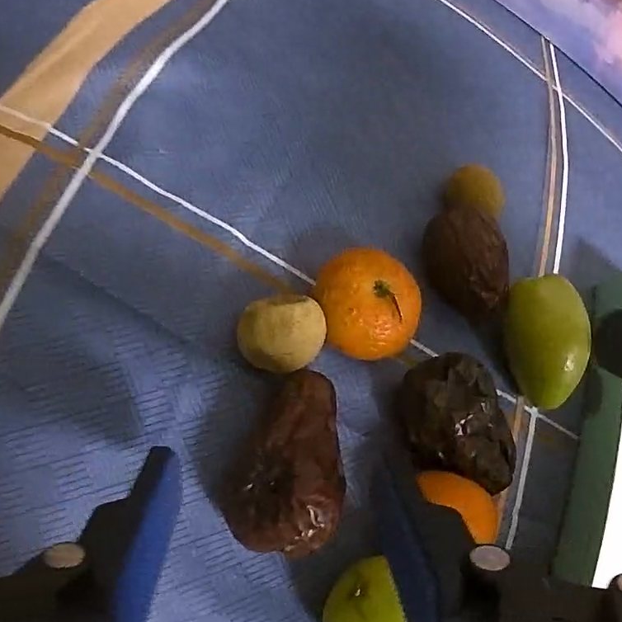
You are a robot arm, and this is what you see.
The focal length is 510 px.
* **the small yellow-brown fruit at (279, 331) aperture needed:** 2.6 cm.
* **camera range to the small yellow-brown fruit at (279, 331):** 14.4 cm.
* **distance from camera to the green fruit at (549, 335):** 16.8 cm.
